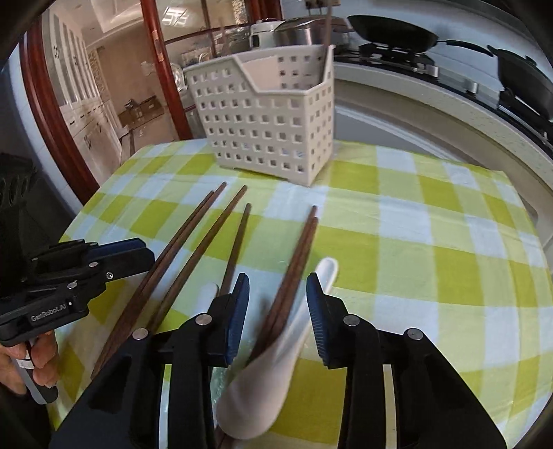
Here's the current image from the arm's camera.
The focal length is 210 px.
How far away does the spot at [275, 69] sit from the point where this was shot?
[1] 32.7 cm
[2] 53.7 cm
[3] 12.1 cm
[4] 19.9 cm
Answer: 4
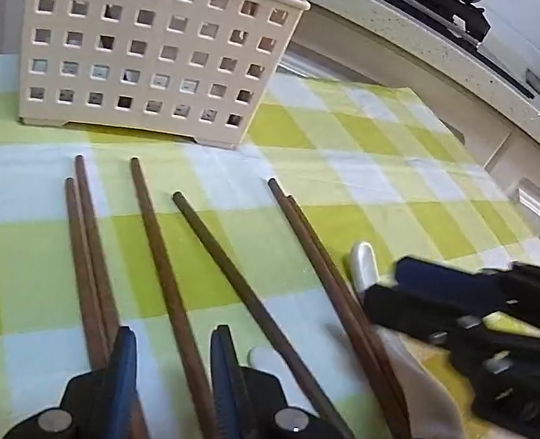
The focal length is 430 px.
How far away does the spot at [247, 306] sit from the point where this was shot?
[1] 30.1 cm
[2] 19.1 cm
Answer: 2
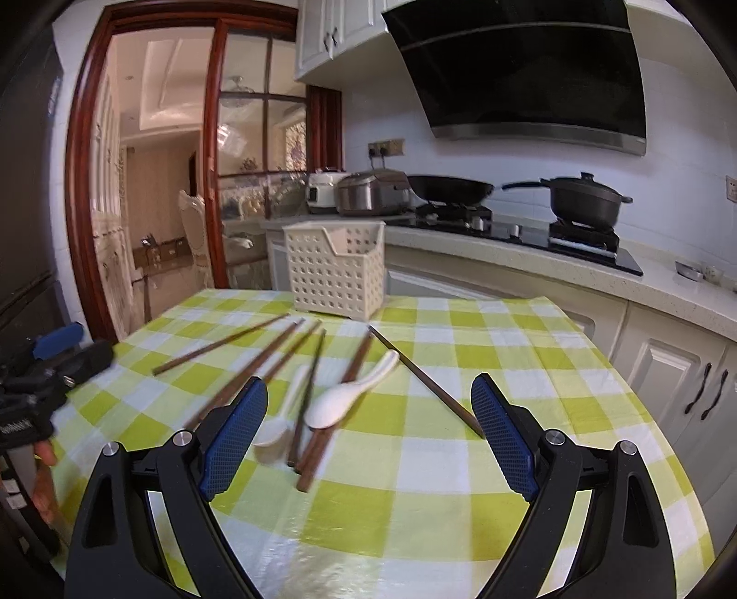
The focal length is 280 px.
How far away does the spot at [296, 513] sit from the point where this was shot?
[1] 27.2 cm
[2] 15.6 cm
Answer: 2
